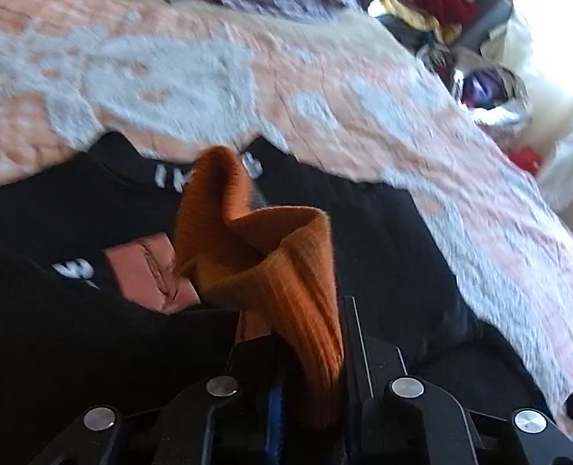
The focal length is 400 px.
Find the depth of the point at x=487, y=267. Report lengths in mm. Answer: roughly 380 mm
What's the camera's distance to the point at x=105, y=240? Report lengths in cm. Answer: roughly 21.6 cm
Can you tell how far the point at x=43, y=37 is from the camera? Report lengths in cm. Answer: roughly 33.4 cm
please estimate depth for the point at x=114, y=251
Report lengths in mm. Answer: roughly 215 mm
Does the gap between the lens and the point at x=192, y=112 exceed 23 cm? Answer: yes
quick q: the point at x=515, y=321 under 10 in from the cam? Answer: no
